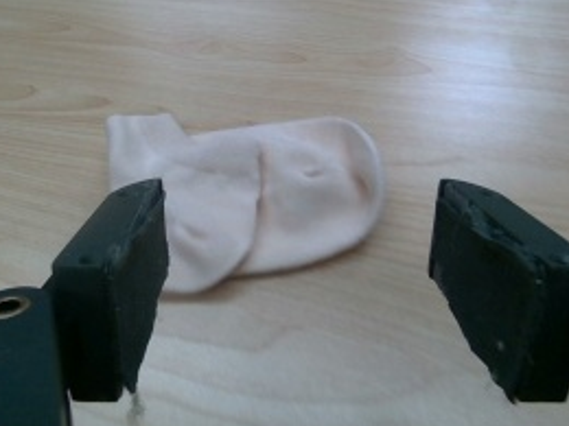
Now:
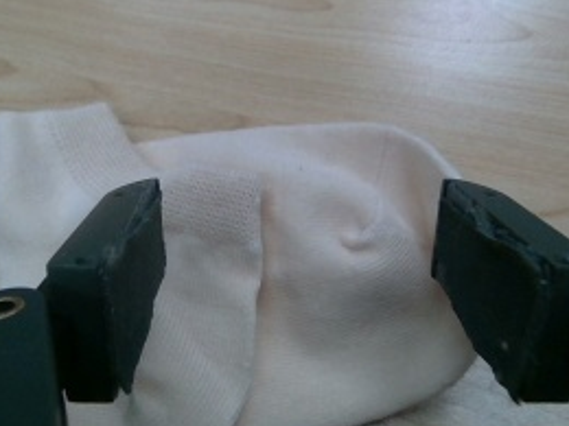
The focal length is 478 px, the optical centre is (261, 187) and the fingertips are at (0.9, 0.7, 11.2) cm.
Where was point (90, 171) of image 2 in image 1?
[162, 146]
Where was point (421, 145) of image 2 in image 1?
[355, 128]
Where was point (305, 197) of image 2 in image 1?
[286, 156]
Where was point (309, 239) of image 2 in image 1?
[285, 171]
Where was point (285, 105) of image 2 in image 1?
[277, 114]
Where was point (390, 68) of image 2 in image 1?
[341, 92]
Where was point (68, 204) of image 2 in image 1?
[151, 161]
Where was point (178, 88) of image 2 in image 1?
[211, 108]
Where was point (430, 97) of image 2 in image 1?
[365, 106]
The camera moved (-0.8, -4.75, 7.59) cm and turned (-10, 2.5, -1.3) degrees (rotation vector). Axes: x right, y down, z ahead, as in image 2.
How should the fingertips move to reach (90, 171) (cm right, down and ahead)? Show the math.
In image 1: (162, 146)
Lens distortion: small
Corrected for the turn = (162, 146) rotated by (10, -2.5, 1.3) degrees = (138, 56)
Parallax in y = 56 − 171 = -115 px
Pixels from centre = 56 − 187 = -131 px
Depth = (focal length × move down − pixels from centre × move ahead) ÷ parallax = (478 × (-4.75) − (-131) × 7.59) ÷ (-115) = (-2270.5 − (-994.29)) ÷ (-115) = -1276.21 ÷ (-115) = 11.1 cm
Right of the camera = (x − centre x) × depth ÷ focal length = (90 − 261) × 11.1 ÷ 478 = -4.0 cm
Down from the camera = (y − centre y) × depth ÷ focal length = (171 − 187) × 11.1 ÷ 478 = -0.4 cm
From the fingertips = (right, down, depth) − fingertips = (-4.0, -0.4, 11.1) − (0.9, 0.7, 11.2) = (-4.9, -1.1, -0.1) cm
Would closing now pinch that exact spot? maybe
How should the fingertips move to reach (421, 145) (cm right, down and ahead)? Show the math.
In image 1: (355, 128)
Lens distortion: small
Corrected for the turn = (355, 128) rotated by (10, -2.5, 1.3) degrees = (339, 43)
Parallax in y = 43 − 145 = -102 px
Pixels from centre = 43 − 187 = -144 px
Depth = (focal length × move down − pixels from centre × move ahead) ÷ parallax = (478 × (-4.75) − (-144) × 7.59) ÷ (-102) = (-2270.5 − (-1092.96)) ÷ (-102) = -1177.54 ÷ (-102) = 11.5 cm
Right of the camera = (x − centre x) × depth ÷ focal length = (421 − 261) × 11.5 ÷ 478 = 3.8 cm
Down from the camera = (y − centre y) × depth ÷ focal length = (145 − 187) × 11.5 ÷ 478 = -1.0 cm
From the fingertips = (right, down, depth) − fingertips = (3.8, -1.0, 11.5) − (0.9, 0.7, 11.2) = (2.9, -1.7, 0.3) cm
Would closing now pinch that exact spot? maybe
